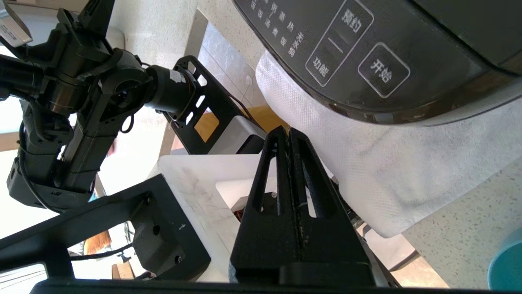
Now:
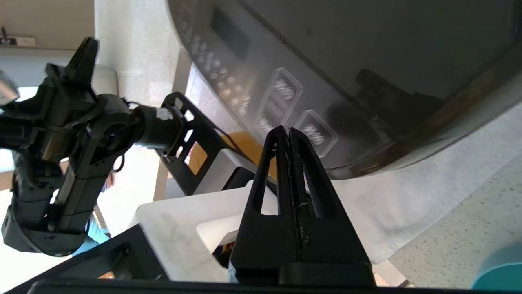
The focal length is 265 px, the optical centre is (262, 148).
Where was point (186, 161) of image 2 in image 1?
[197, 128]
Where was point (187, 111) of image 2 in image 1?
[200, 76]
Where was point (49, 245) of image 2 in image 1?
[55, 201]
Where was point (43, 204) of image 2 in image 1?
[50, 159]
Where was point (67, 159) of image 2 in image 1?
[76, 115]
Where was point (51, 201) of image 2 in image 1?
[58, 157]
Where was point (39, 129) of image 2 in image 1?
[50, 78]
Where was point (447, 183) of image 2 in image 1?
[477, 157]
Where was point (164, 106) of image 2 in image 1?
[176, 69]
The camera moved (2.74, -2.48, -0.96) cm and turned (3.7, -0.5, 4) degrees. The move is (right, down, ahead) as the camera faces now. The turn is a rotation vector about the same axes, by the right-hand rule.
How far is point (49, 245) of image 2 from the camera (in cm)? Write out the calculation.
Same point in image 1: (55, 201)
Lens distortion: small
Corrected for the turn = (55, 201) rotated by (-3.7, 0.5, -4) degrees = (60, 233)
Disparity in y = 233 - 245 = -12 px
Pixels from centre = 233 - 148 = 85 px
Depth = (focal length * move down - pixels from centre * move ahead) / disparity = (265 * (-2.48) - 85 * (-0.96)) / (-12) = (-657.2 - (-81.6)) / (-12) = -575.6 / (-12) = 48.0 cm
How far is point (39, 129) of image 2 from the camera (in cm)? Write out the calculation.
Same point in image 1: (50, 78)
Lens distortion: small
Corrected for the turn = (50, 78) rotated by (-3.7, 0.5, -4) degrees = (53, 111)
Disparity in y = 111 - 129 = -18 px
Pixels from centre = 111 - 148 = -37 px
Depth = (focal length * move down - pixels from centre * move ahead) / disparity = (265 * (-2.48) - (-37) * (-0.96)) / (-18) = (-657.2 - 35.52) / (-18) = -692.72 / (-18) = 38.5 cm
